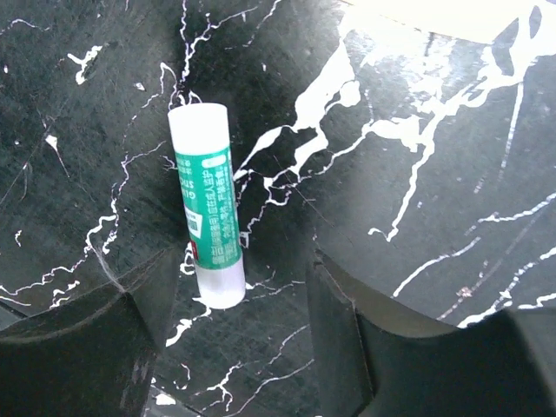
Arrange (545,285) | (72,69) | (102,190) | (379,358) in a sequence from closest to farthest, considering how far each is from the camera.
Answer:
(379,358)
(72,69)
(102,190)
(545,285)

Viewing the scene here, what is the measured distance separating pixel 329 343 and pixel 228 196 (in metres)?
0.062

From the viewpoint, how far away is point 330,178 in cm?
14.8

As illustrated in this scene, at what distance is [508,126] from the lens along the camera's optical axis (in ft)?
0.453

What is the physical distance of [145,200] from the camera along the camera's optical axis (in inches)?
6.01

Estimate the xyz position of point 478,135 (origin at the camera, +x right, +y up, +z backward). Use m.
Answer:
(0.072, 0.026, -0.140)

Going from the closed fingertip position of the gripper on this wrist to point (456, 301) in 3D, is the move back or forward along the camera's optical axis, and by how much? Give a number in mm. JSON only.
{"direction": "forward", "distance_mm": 31}

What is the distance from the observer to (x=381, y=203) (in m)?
0.153

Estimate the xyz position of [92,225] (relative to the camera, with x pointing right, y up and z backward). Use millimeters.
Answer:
(-80, -7, -159)

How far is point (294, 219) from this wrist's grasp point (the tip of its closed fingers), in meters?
0.028

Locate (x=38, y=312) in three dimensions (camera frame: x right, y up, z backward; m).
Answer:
(-0.123, -0.053, -0.185)

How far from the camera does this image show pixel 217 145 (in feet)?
0.407

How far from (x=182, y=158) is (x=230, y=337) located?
0.107 m

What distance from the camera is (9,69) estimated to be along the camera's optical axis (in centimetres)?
12.7

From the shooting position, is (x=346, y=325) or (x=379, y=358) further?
(x=346, y=325)

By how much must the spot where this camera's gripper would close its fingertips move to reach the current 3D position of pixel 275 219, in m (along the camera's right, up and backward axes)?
(0.015, 0.015, -0.009)

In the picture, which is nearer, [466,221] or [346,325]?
[346,325]

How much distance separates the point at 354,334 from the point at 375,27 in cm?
9.6

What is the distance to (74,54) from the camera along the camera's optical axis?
4.92 inches

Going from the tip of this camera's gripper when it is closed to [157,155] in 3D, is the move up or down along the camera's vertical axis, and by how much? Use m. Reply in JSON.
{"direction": "up", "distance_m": 0.040}

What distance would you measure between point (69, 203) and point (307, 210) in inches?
3.93

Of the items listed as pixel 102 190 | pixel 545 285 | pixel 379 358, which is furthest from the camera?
pixel 545 285

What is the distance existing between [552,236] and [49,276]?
0.737 ft

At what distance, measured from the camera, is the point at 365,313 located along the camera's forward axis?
82 mm

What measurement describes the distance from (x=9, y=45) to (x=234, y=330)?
5.98 inches

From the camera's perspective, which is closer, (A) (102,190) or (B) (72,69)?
(B) (72,69)

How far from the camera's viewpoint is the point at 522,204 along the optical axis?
15.4 centimetres
